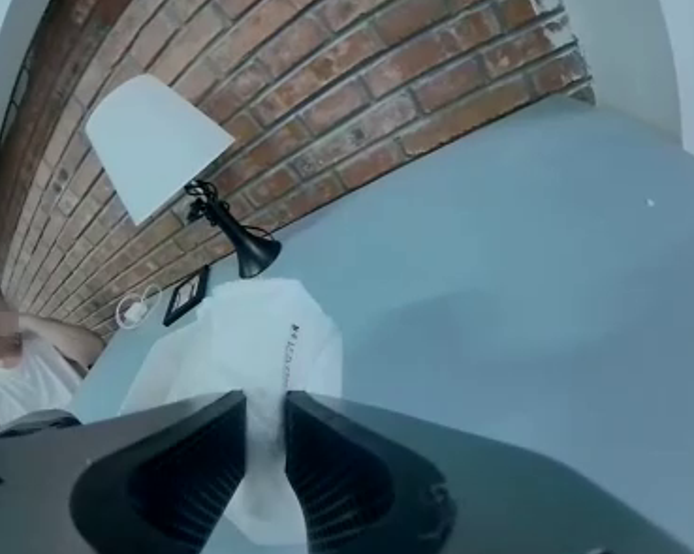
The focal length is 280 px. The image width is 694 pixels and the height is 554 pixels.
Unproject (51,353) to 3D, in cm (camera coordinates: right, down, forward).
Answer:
(-95.0, 28.8, 60.6)

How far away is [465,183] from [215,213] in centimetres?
38.3

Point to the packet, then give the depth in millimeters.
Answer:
(239,348), 113 millimeters

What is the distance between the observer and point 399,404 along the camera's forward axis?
21.6cm

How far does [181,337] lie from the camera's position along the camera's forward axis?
0.31 metres

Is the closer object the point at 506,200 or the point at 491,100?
the point at 506,200

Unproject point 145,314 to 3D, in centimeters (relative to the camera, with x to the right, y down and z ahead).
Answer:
(-54.5, 11.4, 65.1)

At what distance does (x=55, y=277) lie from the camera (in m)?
0.75

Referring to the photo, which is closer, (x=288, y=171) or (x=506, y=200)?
(x=506, y=200)

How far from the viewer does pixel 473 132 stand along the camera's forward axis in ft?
1.48

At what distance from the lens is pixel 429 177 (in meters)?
0.42

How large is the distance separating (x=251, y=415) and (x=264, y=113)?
0.48 m

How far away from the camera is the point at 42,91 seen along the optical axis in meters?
0.33

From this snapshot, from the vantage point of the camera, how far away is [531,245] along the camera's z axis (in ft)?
0.85

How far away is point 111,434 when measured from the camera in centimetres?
5.3

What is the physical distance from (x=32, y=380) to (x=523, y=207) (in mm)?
1250

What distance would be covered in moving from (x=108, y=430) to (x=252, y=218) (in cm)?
56.0

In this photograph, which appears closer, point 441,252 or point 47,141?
point 441,252
